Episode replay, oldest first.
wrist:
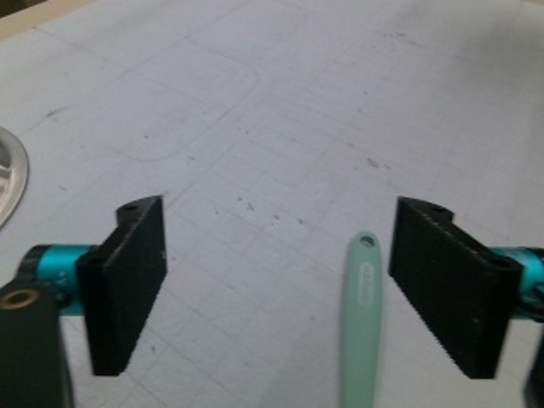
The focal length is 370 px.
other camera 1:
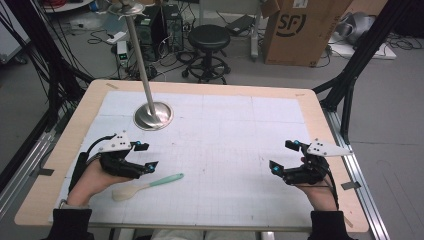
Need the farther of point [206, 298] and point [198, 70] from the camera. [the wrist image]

point [198, 70]

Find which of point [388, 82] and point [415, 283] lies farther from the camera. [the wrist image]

point [388, 82]

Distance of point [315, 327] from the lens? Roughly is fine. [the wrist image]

7 inches

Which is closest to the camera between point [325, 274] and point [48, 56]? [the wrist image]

point [325, 274]

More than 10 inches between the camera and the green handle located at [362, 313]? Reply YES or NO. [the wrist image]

NO

